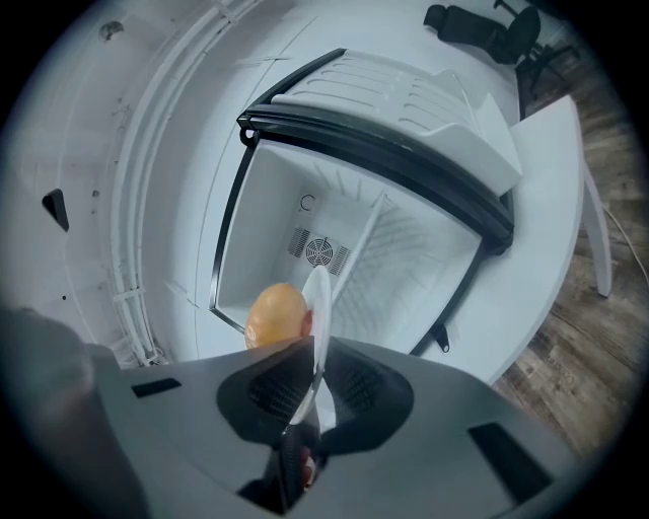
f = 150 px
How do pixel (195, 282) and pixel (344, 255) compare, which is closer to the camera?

The closer one is pixel (344, 255).

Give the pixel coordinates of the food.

(276, 316)

